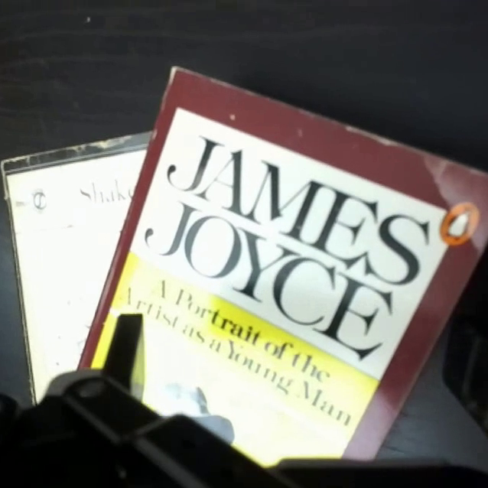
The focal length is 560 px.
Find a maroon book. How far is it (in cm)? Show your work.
Location: (307, 230)
Edge pixels: (122, 231), (436, 339)
Apparent span = sqrt((436 - 122)**2 + (339 - 231)**2) = 332 px
True span ~ 10.2 cm
Depth = focal length * true span / apparent span = 560 * 10.2 / 332 = 17.2 cm
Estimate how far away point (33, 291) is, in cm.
23.4
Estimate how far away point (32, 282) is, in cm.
23.4
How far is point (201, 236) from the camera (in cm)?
17.7
